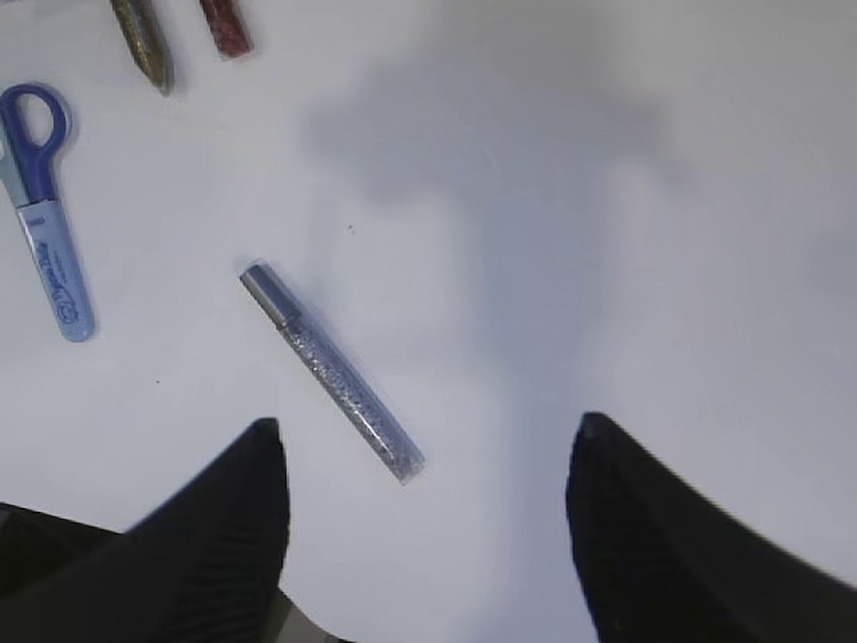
Euclidean distance, fingertips → the silver glitter glue stick, in metres? Return JSON. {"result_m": 0.203}
Would you say the blue scissors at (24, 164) is less than 0.5 m from the gripper's fingertips? Return JSON. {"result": true}
